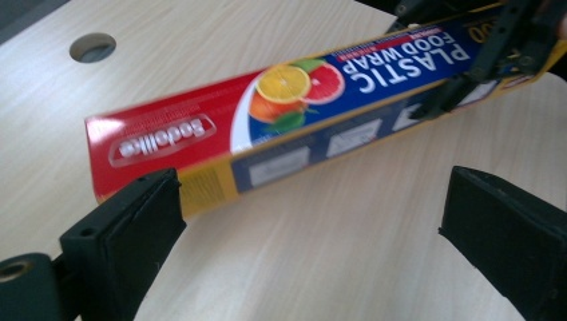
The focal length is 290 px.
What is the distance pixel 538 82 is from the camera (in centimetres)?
34.4

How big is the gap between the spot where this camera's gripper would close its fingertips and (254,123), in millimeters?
60

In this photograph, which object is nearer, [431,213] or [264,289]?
[264,289]

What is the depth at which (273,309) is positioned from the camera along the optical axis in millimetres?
218

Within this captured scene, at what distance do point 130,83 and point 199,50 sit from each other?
85 millimetres

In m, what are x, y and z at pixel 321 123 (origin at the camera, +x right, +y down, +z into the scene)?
(0.021, -0.021, 0.163)

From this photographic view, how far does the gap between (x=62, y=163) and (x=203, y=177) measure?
18.9 centimetres

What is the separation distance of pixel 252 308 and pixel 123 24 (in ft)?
1.139

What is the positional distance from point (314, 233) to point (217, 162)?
12.8 cm

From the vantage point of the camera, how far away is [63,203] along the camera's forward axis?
0.244 m

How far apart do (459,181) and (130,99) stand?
12.08 inches

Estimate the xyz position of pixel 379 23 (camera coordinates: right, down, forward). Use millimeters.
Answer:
(124, -179, 376)

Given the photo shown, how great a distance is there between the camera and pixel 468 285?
0.233 metres

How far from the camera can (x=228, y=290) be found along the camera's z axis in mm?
222

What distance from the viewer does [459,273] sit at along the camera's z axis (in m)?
0.237

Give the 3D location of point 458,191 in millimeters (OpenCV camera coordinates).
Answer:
(52, 9, 86)

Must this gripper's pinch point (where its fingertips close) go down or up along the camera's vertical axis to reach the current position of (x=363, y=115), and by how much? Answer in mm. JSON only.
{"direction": "up", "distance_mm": 34}

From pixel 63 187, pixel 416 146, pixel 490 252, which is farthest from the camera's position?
pixel 416 146

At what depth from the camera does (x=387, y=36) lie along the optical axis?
19.4cm

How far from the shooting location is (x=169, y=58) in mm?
327

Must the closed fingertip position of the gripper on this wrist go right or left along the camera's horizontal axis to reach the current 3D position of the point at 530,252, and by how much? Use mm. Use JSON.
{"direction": "right", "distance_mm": 45}

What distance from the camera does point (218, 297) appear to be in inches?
8.63

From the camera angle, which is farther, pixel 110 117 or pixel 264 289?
pixel 264 289

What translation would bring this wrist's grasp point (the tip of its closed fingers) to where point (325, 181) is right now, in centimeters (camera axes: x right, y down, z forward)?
(2.9, 1.1, 15.5)

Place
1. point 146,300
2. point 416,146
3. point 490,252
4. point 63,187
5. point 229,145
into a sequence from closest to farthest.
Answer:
point 490,252
point 229,145
point 146,300
point 63,187
point 416,146

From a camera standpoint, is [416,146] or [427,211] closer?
[427,211]

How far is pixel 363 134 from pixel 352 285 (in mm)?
122
